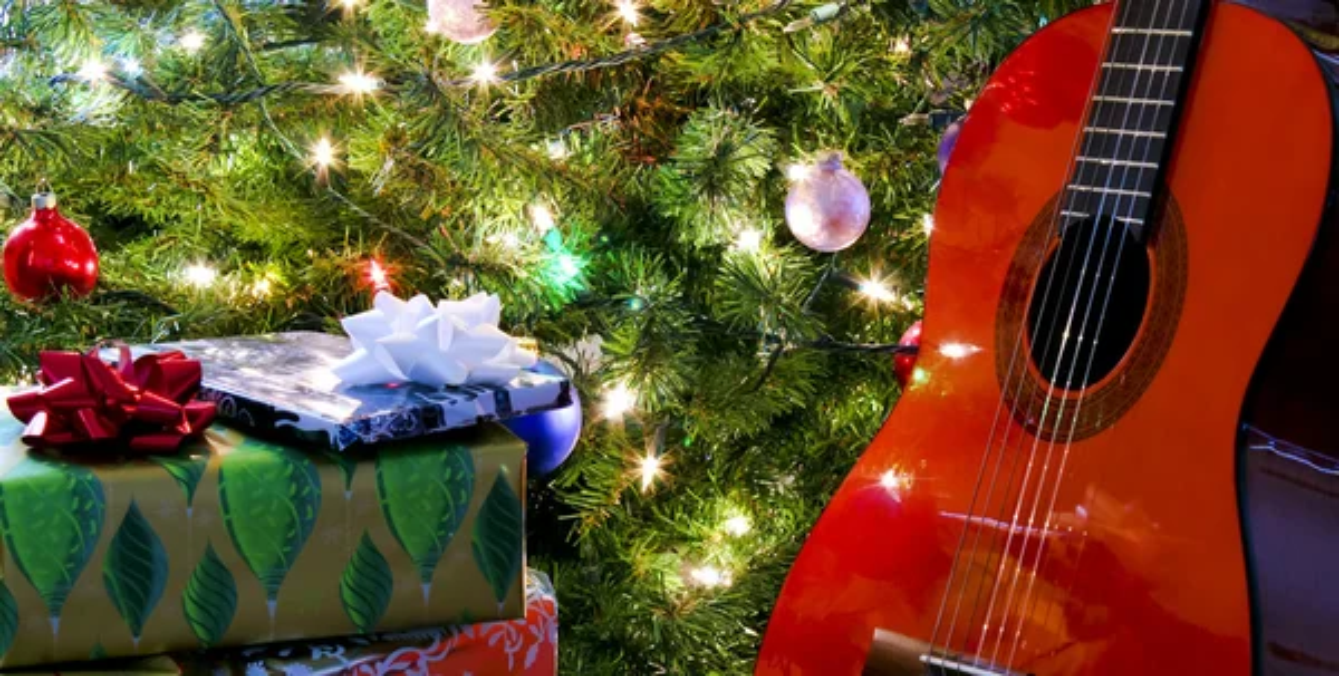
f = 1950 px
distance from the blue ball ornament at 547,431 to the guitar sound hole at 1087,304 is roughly 33 centimeters
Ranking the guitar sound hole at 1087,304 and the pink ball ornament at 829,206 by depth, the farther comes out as the pink ball ornament.
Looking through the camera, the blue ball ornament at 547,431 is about 114 centimeters away.
